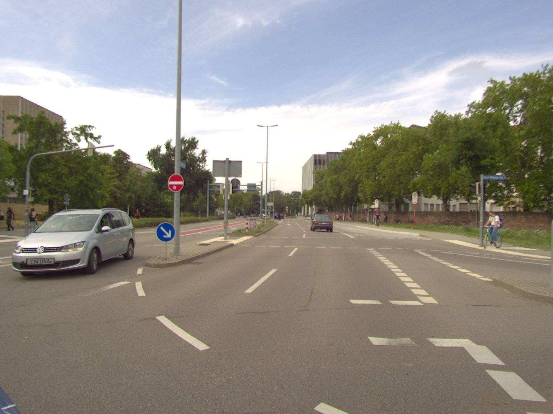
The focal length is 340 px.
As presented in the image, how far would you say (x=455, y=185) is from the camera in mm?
49963

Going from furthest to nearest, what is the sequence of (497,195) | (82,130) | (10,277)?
(497,195)
(82,130)
(10,277)

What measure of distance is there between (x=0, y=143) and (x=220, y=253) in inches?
808

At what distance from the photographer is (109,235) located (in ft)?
31.9

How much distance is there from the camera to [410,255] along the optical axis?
12.6 m

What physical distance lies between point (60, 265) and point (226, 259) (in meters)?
4.70

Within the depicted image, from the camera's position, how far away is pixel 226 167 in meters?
19.4

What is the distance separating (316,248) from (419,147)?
4394 centimetres

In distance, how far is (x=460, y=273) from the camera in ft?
28.7

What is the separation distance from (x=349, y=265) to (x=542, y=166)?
54956 millimetres

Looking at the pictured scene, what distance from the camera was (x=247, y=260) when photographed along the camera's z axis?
10904 mm

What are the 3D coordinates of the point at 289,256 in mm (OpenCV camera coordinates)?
(436, 1686, 12078)

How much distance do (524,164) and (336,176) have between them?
31.1 meters

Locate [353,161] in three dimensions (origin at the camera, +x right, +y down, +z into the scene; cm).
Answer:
(1490, -859, 6823)

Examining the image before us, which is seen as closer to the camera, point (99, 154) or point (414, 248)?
point (414, 248)

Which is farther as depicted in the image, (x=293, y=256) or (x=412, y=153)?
(x=412, y=153)

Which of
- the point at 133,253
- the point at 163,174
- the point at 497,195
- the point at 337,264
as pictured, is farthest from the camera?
the point at 163,174

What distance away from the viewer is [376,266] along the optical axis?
9891 millimetres

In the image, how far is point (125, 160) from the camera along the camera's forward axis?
56.0m

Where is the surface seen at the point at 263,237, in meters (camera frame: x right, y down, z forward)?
(-0.86, 1.88, 22.06)

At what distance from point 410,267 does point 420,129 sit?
5073cm

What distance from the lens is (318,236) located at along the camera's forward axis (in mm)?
22525

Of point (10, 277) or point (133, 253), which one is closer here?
point (10, 277)
